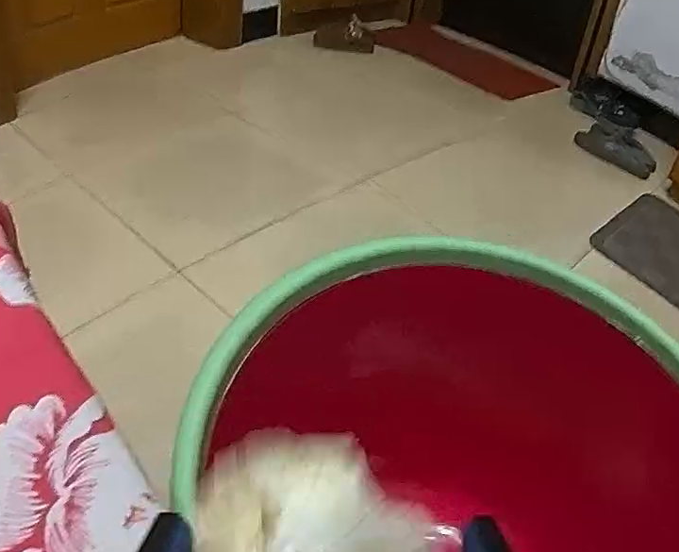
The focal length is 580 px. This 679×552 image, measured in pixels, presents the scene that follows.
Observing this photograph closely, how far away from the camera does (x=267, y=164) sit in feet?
4.547

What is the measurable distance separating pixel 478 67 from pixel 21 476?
90.10 inches

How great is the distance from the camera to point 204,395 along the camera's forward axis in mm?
213

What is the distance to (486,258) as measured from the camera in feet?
0.912

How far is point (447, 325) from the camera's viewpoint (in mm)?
297

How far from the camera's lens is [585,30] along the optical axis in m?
2.086

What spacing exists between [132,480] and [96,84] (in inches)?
73.57

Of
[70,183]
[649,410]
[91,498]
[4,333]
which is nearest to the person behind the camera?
[91,498]

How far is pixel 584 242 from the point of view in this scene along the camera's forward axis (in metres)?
1.288

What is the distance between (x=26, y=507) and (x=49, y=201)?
123.5cm

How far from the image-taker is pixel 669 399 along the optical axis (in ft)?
0.794

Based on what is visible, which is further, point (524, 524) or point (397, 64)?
point (397, 64)

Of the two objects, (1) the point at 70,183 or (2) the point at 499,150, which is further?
(2) the point at 499,150

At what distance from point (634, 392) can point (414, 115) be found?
1.542m

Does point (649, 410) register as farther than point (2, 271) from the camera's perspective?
Yes

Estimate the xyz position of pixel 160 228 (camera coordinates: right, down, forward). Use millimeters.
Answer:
(-367, -105, 1163)

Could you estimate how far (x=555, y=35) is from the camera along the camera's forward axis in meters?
2.197

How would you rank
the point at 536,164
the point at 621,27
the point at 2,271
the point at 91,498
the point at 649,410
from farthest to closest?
the point at 621,27 → the point at 536,164 → the point at 649,410 → the point at 2,271 → the point at 91,498

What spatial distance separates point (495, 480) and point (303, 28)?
7.249ft

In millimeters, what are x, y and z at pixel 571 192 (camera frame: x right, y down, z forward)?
(619, -240, 1467)

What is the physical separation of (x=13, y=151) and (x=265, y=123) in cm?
70.3

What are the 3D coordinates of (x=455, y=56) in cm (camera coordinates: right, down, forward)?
(46.7, -91.0, 222.4)

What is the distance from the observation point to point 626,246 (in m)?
1.294
